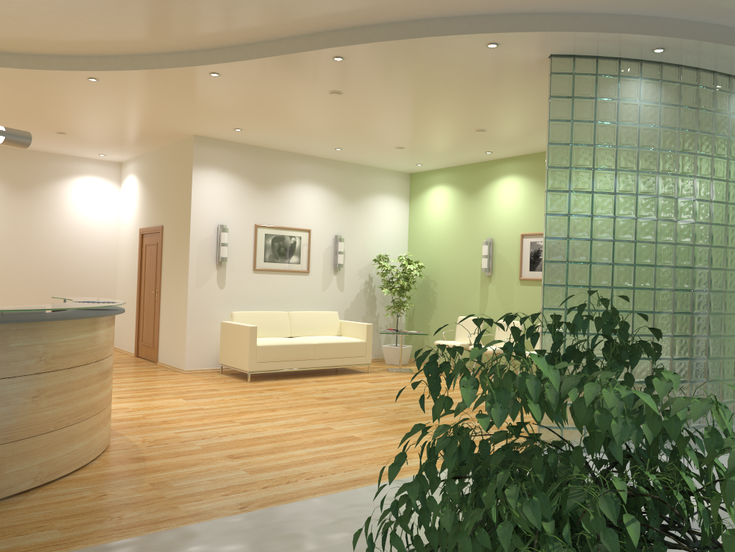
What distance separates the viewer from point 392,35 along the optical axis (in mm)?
5204

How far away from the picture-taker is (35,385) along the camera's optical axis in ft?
13.0

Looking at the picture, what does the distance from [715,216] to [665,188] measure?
610 millimetres

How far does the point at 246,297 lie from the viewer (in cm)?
948

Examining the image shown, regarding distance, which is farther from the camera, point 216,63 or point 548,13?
point 216,63

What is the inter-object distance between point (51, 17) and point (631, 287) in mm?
5408

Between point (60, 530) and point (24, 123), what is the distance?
6950 millimetres

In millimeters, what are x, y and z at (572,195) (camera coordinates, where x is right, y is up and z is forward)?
(1733, 677, 5383)

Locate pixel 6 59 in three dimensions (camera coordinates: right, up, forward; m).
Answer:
(-3.56, 2.13, 6.27)

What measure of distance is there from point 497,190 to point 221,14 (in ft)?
18.9

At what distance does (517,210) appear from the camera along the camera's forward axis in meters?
9.57

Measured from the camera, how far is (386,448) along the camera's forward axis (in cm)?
527

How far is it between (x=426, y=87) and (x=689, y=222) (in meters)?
2.77

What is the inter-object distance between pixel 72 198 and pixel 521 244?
756 centimetres

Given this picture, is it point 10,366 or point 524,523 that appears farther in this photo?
point 10,366

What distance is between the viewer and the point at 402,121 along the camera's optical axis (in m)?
7.82

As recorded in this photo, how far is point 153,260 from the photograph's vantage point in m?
10.1

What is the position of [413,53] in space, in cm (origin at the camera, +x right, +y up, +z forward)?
(39, 191, 548)

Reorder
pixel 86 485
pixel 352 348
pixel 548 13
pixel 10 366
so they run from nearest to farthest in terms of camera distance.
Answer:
pixel 10 366 → pixel 86 485 → pixel 548 13 → pixel 352 348

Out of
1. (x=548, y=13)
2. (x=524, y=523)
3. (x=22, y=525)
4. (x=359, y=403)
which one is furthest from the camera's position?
(x=359, y=403)

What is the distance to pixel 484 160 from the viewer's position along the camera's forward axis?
10.1 m

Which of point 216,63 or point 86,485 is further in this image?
point 216,63

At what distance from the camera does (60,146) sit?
1012 cm
